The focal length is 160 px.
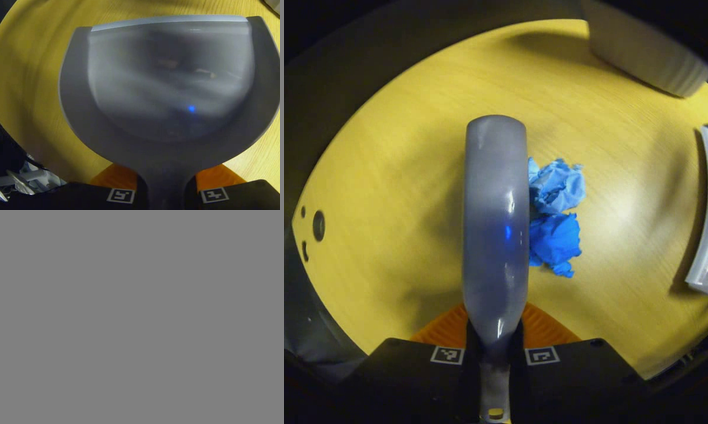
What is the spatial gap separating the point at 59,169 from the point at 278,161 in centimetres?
28.8

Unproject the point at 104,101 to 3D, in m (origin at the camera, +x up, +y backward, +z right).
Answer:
(0.003, -0.158, -0.036)

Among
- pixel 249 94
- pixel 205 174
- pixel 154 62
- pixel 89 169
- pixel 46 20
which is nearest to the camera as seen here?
pixel 205 174

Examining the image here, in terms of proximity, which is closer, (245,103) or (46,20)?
(245,103)

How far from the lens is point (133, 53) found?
5.94 inches

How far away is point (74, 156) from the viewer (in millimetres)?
191

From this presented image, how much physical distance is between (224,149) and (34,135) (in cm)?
26.2

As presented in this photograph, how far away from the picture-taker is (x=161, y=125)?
14.3 cm

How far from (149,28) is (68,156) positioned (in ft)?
0.676

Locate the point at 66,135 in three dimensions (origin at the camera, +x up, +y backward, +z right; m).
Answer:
(-0.049, -0.195, -0.099)

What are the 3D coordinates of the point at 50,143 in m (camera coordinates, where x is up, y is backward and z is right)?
(-0.071, -0.205, -0.135)

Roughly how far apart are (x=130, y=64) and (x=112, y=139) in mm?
83

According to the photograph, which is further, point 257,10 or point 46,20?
point 46,20

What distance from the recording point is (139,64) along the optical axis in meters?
0.151

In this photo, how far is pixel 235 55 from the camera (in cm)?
12.3

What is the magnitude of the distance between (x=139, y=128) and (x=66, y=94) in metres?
0.076

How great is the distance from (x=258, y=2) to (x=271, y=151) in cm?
22.3

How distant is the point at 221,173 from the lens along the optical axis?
8.8cm

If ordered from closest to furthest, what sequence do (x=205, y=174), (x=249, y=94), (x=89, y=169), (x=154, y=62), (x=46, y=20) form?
1. (x=205, y=174)
2. (x=249, y=94)
3. (x=154, y=62)
4. (x=89, y=169)
5. (x=46, y=20)

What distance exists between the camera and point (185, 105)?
0.456 ft

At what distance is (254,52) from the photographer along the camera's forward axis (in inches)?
4.52

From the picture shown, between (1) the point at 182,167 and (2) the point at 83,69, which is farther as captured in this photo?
(2) the point at 83,69

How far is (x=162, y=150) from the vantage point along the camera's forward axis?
0.420ft
